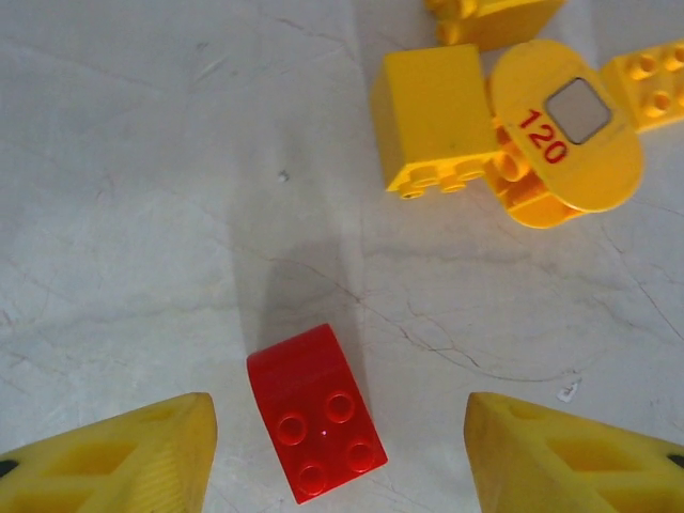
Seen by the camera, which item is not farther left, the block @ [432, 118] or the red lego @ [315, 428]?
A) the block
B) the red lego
A
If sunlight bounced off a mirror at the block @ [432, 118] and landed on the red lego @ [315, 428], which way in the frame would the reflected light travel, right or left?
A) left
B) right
A
